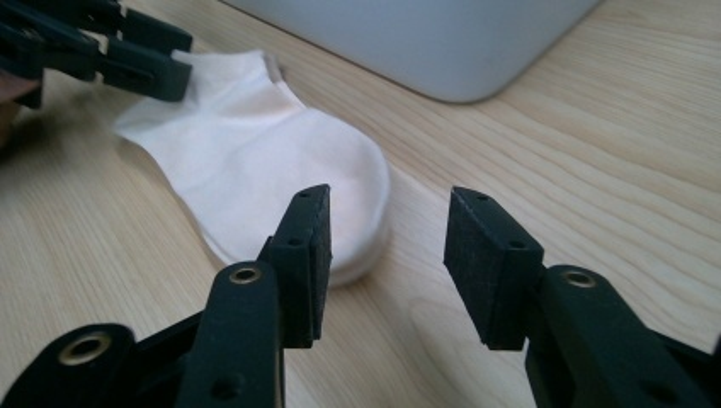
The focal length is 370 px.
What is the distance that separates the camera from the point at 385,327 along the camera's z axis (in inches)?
5.20

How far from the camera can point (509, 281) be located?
0.074 m

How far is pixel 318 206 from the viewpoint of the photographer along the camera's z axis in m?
0.090

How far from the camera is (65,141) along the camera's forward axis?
224mm

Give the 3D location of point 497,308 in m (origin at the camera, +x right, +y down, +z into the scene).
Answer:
(0.028, 0.022, 0.076)

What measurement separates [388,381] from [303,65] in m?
0.193

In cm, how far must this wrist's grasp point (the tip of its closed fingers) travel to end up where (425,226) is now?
4.6

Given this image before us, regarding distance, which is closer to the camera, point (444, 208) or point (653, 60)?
point (444, 208)

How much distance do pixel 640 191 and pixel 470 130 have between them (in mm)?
75

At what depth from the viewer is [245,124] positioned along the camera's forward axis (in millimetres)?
200

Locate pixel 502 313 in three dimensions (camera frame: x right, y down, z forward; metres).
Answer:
(0.030, 0.023, 0.077)

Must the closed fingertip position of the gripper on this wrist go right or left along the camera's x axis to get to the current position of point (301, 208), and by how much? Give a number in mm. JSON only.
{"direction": "left", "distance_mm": 23}

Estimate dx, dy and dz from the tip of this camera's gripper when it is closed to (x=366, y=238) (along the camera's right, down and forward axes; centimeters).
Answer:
(-0.6, 0.7, 2.9)

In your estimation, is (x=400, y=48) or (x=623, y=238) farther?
(x=400, y=48)

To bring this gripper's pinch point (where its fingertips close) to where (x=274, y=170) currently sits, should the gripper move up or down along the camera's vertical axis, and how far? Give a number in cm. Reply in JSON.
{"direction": "up", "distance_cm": 2.2}

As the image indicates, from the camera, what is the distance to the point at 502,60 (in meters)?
0.173

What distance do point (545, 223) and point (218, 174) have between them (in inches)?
5.85

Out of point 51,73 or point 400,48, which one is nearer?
point 400,48

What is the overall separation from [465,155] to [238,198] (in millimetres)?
106

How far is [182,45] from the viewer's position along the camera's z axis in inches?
9.41

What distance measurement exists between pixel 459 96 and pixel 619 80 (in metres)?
0.083

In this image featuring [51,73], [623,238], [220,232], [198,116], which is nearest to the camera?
[623,238]

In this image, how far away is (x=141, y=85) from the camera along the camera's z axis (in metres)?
0.195

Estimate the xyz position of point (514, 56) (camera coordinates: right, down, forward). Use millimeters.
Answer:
(75, -71, 178)

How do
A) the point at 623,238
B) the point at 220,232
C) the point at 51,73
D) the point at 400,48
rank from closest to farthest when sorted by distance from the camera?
the point at 623,238 → the point at 220,232 → the point at 400,48 → the point at 51,73

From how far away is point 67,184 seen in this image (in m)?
0.201

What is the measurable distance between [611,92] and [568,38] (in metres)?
0.050
